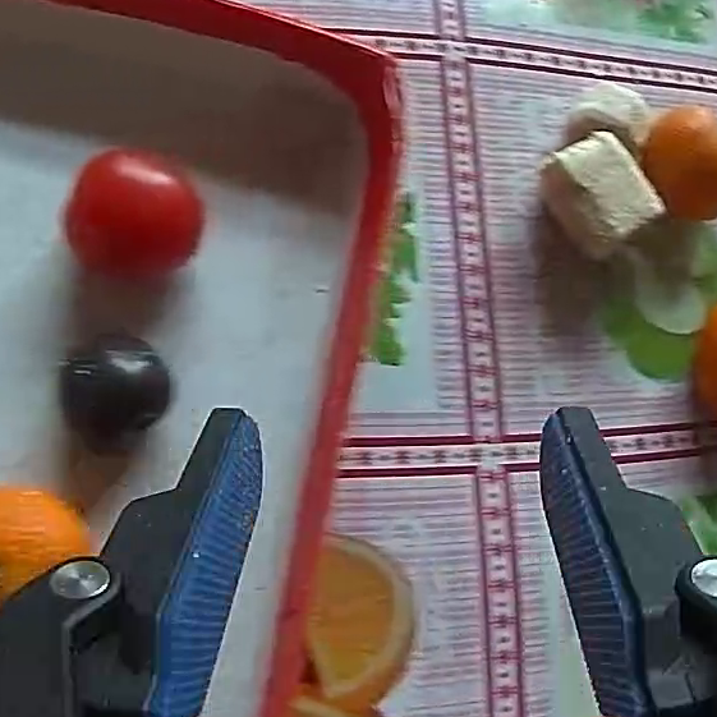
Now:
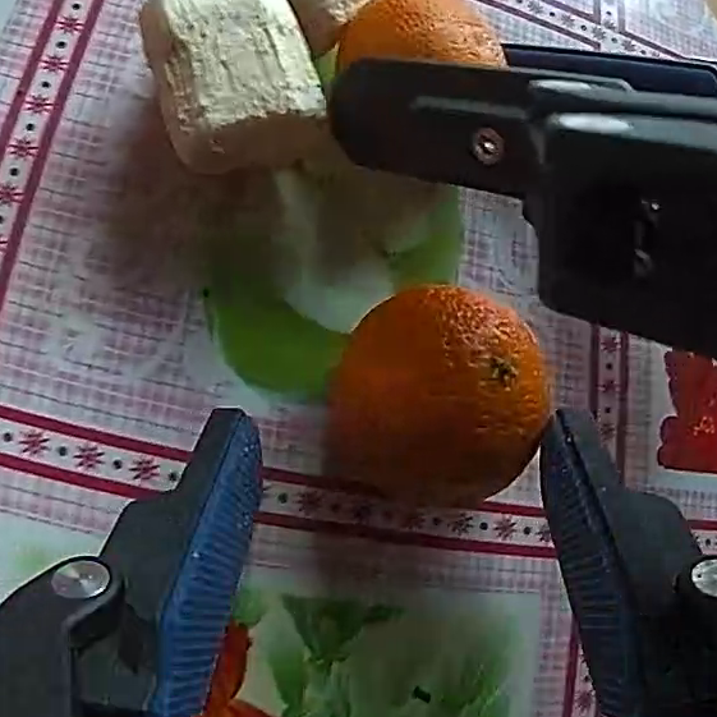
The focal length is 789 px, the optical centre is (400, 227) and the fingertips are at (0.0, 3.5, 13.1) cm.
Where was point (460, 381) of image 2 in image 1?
out of view
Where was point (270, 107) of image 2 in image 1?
[645, 216]
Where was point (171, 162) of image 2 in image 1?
[573, 257]
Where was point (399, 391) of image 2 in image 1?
out of view
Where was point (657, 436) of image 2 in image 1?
out of view
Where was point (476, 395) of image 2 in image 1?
out of view
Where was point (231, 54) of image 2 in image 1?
[615, 188]
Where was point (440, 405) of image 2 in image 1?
out of view
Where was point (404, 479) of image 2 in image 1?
out of view
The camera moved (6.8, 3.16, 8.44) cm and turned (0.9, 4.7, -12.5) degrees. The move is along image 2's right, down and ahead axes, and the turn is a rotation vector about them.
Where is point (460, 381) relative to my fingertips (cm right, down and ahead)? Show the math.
Match in image 1: out of view, so can't triangulate
Estimated depth ≈ 12.0 cm
Right of the camera = (x - centre x) * depth / focal length = (460 - 400) * 12.0 / 789 = 0.9 cm
Down from the camera = (y - centre y) * depth / focal length = (381 - 227) * 12.0 / 789 = 2.3 cm
Offset = (right, down, depth) - fingertips = (0.9, 2.3, 12.0) - (0.0, 3.5, 13.1) = (0.9, -1.2, -1.1) cm
Would the fingertips close on that exact spot? maybe
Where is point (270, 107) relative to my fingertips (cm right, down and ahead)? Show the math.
Match in image 1: (645, 216)
Lens distortion: small
With the camera's turn undone = (645, 216) rotated by (-0.9, -4.7, 12.5) degrees = (572, 274)
Shift in x = 572 - 270 = 302 px
Pixels from centre = 572 - 400 = 172 px
Depth = (focal length * move right - pixels from centre * move ahead) / shift = (789 * 6.8 - 172 * 8.44) / 302 = (5365.2 - 1451.68) / 302 = 3913.52 / 302 = 13.0 cm
Right of the camera = (x - centre x) * depth / focal length = (270 - 400) * 13.0 / 789 = -2.1 cm
Down from the camera = (y - centre y) * depth / focal length = (107 - 227) * 13.0 / 789 = -2.0 cm
Offset = (right, down, depth) - fingertips = (-2.1, -2.0, 13.0) - (0.0, 3.5, 13.1) = (-2.1, -5.5, -0.1) cm
Would the fingertips close on that exact spot? no
